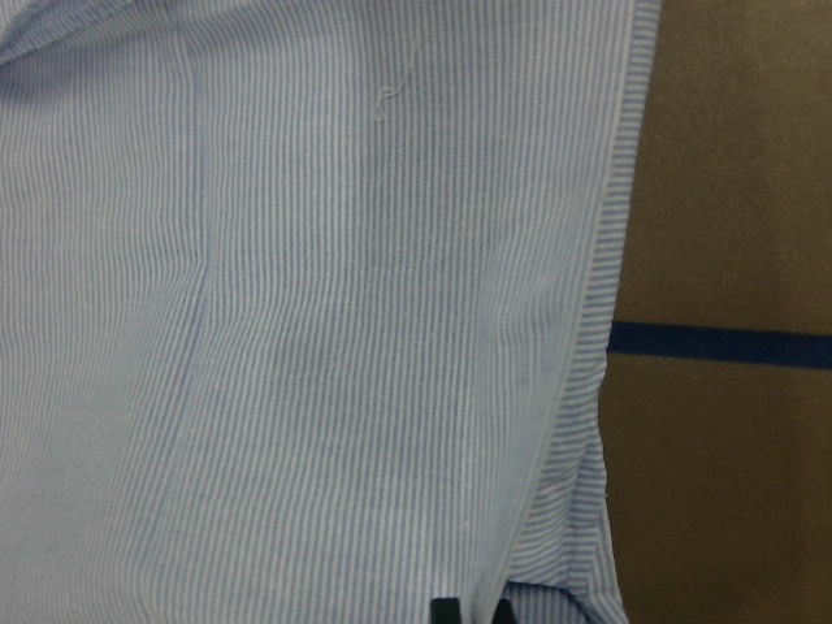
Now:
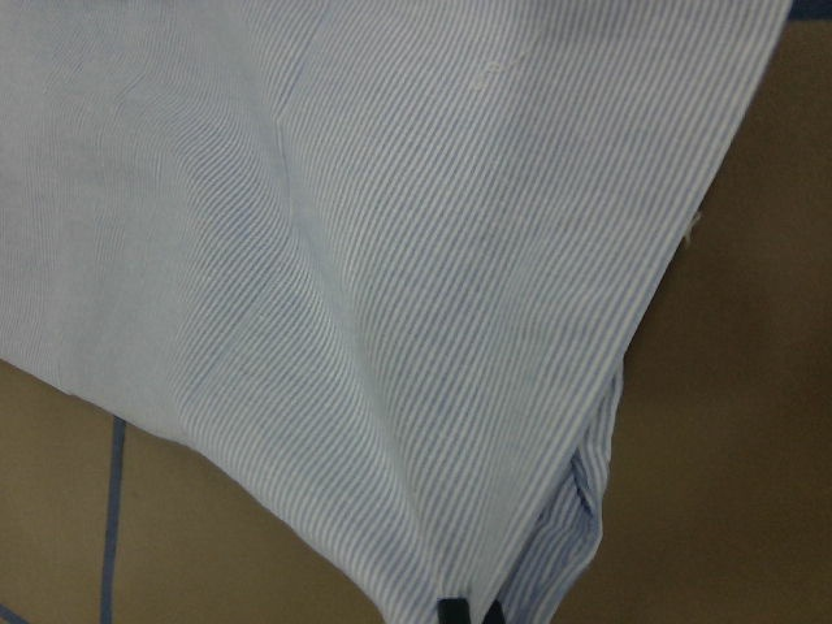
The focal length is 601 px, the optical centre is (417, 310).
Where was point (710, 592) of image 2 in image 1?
out of view
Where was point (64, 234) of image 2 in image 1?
out of view
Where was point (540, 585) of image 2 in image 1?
out of view
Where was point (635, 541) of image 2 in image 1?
out of view
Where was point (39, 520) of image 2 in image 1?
out of view
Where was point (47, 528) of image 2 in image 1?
out of view
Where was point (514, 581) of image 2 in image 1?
out of view
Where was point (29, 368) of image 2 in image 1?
out of view
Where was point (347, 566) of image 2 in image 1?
out of view
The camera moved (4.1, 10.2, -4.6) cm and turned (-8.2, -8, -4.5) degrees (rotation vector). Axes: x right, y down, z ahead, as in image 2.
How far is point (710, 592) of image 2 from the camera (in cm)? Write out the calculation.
Match in image 1: out of view, so can't triangulate
Depth ≈ 21.1 cm
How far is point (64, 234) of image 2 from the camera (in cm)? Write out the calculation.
Match in image 1: out of view, so can't triangulate
Depth ≈ 32.9 cm
